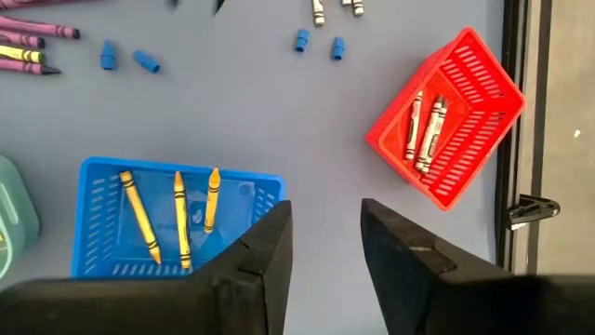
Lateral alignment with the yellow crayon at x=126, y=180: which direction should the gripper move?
Left.
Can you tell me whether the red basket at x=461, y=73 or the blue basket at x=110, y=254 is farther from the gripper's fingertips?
The red basket.
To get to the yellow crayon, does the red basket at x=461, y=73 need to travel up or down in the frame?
Down.
